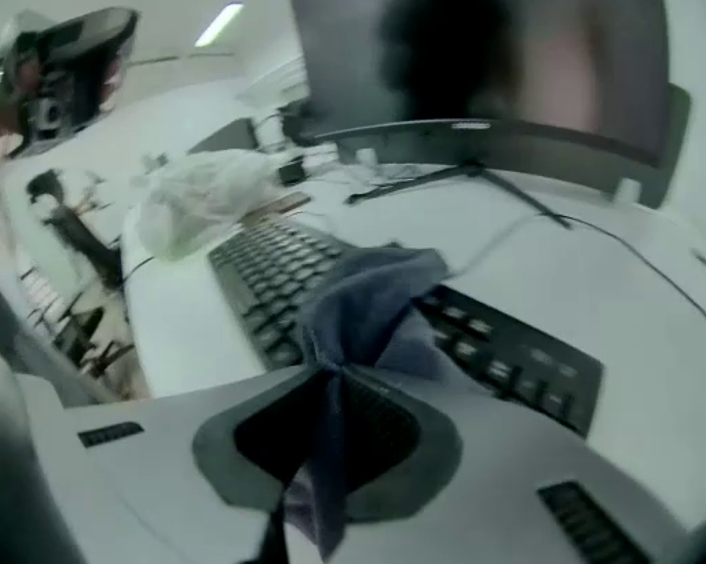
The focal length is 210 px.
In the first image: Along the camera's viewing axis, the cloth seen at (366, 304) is 12.7 cm out.
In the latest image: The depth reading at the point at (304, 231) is 25.1 cm.
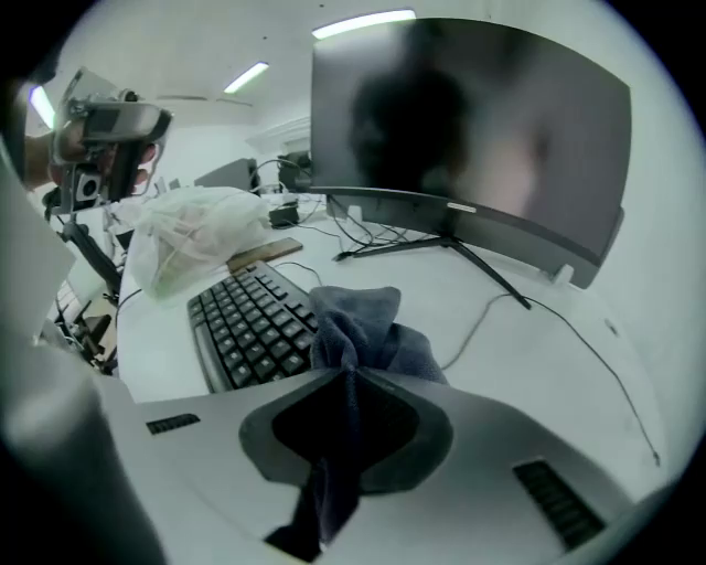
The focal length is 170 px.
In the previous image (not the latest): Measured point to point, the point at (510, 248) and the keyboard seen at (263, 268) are 26.7 cm apart.
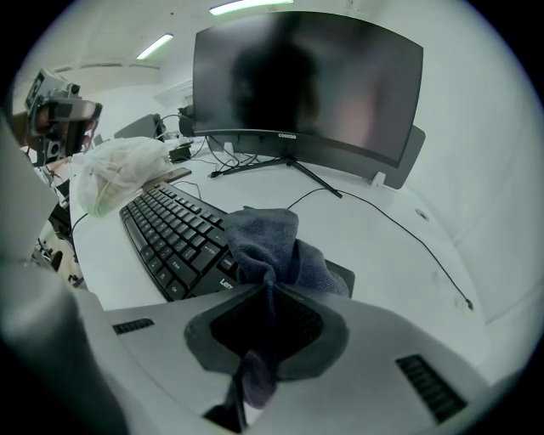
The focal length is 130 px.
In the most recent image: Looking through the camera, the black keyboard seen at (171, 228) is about 16.0 cm away.
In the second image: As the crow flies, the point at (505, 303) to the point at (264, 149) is 518.5 cm.
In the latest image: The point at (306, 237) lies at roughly 19.2 cm from the camera.
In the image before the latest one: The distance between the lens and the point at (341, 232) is 41.8 cm.
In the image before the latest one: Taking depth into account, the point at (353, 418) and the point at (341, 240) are 33.7 cm apart.
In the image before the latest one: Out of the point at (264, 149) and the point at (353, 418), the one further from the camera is the point at (264, 149).
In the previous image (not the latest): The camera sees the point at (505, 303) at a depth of 20.4 cm.
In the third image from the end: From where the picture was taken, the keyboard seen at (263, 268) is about 20.7 cm away.
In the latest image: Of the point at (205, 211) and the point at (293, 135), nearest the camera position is the point at (205, 211).
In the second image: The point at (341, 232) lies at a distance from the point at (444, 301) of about 30.5 cm.
